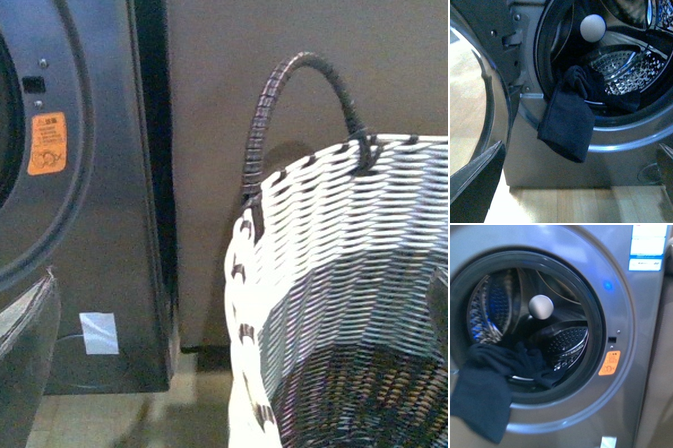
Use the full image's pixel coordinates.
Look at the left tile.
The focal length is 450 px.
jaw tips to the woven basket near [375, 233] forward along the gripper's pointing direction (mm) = 261
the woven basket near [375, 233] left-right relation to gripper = right
